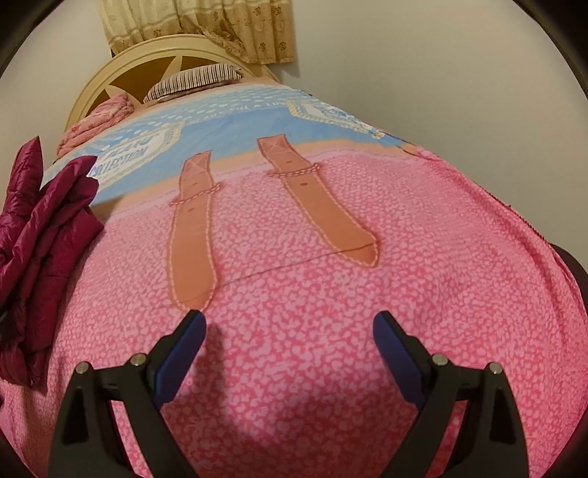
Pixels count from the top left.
> Say the depth of the spot at pixel (317,167). No need to be exact.
27 cm
> Of the spot at pixel (298,268) and the striped pillow, which sits deeper in the scene?
The striped pillow
